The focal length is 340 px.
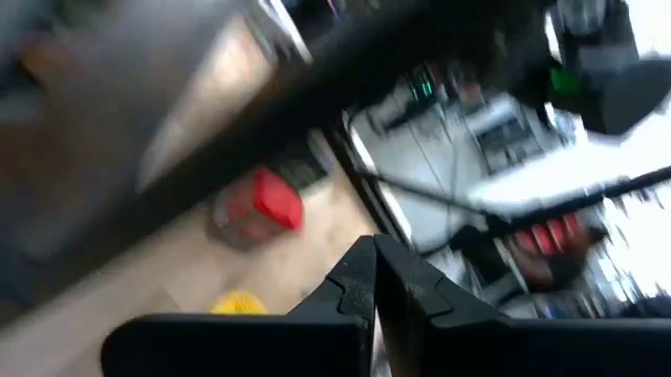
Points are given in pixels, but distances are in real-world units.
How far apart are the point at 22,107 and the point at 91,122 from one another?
0.029 meters

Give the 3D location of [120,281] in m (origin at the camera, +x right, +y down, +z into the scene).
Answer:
(-0.175, 0.072, 0.271)

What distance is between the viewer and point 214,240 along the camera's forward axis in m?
0.365

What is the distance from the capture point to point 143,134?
0.210 meters

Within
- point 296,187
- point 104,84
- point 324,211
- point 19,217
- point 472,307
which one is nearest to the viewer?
point 472,307

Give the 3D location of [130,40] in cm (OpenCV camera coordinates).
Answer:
(-14.4, -10.5, 23.3)

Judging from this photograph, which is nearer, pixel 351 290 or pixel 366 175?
pixel 351 290

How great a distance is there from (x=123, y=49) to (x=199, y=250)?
19.7 centimetres

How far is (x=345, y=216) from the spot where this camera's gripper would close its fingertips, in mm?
531

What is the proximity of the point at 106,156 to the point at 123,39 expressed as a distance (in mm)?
97

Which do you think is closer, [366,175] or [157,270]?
[157,270]

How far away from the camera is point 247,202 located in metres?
0.332

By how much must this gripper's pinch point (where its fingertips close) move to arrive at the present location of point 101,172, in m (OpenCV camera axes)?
(-0.136, -0.029, 0.069)

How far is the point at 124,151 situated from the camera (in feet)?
0.639

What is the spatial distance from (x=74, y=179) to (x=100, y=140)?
0.094ft

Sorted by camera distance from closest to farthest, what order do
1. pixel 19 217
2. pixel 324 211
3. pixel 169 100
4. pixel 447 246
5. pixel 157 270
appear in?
pixel 19 217 < pixel 169 100 < pixel 157 270 < pixel 324 211 < pixel 447 246

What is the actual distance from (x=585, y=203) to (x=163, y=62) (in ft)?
2.134

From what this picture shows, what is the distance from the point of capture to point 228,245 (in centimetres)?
37.7

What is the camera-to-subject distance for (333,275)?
2.97 inches

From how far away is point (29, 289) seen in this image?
0.129m

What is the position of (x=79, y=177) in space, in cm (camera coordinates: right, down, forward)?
(-13.0, -0.7, 16.9)

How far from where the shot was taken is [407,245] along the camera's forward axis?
76.4 cm

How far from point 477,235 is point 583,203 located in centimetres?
18.2

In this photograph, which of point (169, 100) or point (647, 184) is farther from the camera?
point (647, 184)

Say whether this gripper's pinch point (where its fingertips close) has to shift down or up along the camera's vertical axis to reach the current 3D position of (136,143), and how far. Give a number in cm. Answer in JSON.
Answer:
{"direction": "up", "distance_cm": 4.8}

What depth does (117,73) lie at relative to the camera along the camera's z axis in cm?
21.2

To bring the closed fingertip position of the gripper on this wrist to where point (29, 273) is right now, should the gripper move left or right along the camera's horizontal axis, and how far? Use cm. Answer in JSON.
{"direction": "left", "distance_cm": 13.7}
